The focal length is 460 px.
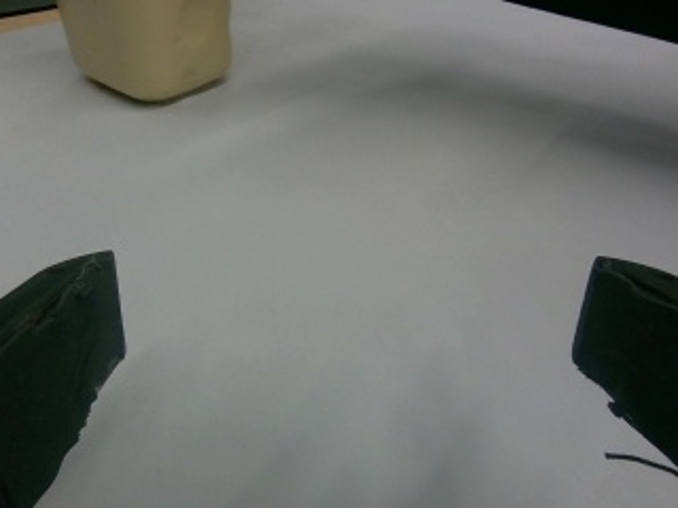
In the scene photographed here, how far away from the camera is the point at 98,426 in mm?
133

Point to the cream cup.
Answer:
[149,45]

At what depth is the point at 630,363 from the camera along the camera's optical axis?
81 mm

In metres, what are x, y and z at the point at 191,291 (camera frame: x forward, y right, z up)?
(0.176, -0.058, -0.014)

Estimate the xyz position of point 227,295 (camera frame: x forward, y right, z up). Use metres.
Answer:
(0.176, -0.044, -0.016)

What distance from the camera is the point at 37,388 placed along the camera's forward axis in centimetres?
6.1

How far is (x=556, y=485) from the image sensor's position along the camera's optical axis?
14.1 cm

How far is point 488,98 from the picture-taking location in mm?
345

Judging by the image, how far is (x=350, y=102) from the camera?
1.030ft

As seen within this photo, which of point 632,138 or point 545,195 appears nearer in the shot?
point 545,195

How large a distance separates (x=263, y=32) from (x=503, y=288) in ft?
1.041

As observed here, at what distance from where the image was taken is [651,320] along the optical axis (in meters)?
0.077

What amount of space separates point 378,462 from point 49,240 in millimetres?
157

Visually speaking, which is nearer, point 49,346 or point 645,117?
point 49,346

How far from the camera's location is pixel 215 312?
0.558 ft

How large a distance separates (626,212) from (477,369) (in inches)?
5.86

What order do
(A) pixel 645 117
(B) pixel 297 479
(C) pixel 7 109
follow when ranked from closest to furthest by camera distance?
(B) pixel 297 479, (C) pixel 7 109, (A) pixel 645 117

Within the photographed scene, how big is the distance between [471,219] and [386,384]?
0.109 meters
